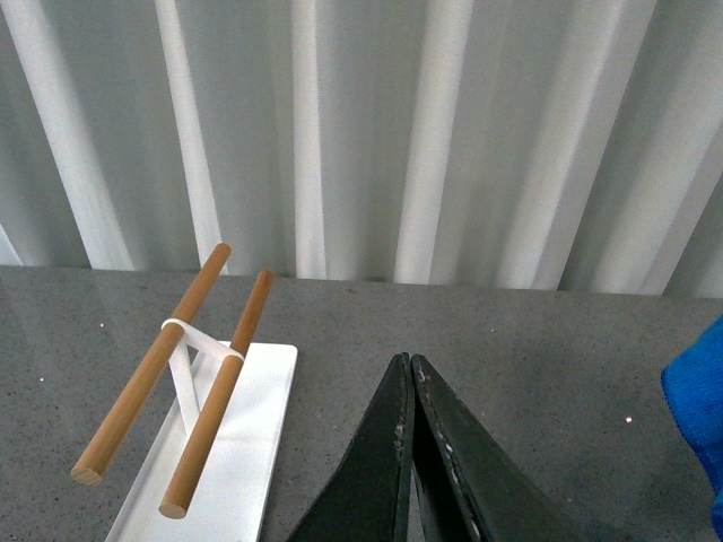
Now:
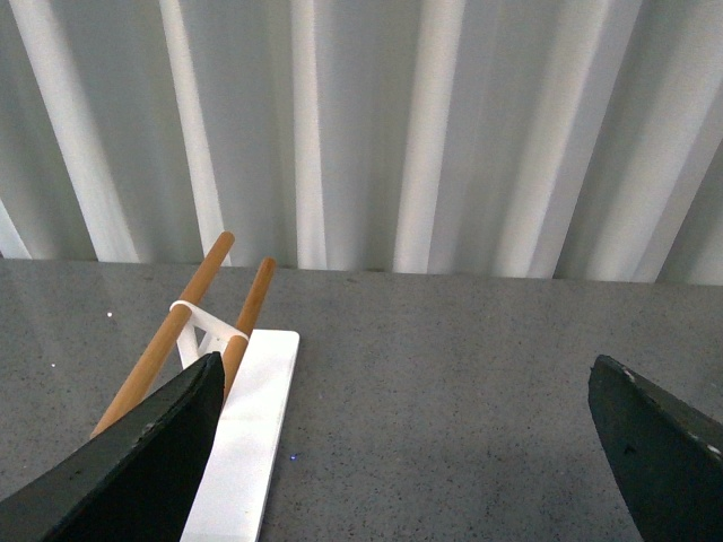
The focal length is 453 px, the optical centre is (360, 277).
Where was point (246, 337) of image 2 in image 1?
[242, 356]
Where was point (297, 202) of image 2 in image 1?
[296, 210]
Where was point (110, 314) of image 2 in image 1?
[102, 325]
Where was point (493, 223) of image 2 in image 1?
[497, 232]
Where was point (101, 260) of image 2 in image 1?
[94, 267]
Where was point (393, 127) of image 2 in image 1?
[396, 134]
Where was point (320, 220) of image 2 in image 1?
[319, 229]
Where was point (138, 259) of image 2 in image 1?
[132, 266]
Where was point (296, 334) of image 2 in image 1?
[294, 348]
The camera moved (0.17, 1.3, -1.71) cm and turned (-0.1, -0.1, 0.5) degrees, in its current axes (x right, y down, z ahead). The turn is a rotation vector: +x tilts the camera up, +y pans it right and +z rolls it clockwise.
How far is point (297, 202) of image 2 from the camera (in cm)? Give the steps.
In image 1: (296, 210)
Lens distortion: small
With the camera's turn undone = (296, 210) rotated by (0.1, 0.1, -0.5) degrees = (296, 210)
Shift in y = 210 - 202 = 8 px, too small to triangulate
Estimated depth ~ 62.9 cm
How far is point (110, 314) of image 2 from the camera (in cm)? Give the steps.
In image 1: (102, 325)
Lens distortion: small
With the camera's turn undone = (102, 325) rotated by (0.1, 0.1, -0.5) degrees = (104, 326)
Shift in y = 326 - 314 = 12 px
Pixels from centre = 326 - 277 = 49 px
Depth = (focal length * move down - pixels from centre * move ahead) / shift = (453 * 1.3 - 49 * (-1.71)) / 12 = (588.9 - (-83.79)) / 12 = 672.69 / 12 = 56.1 cm
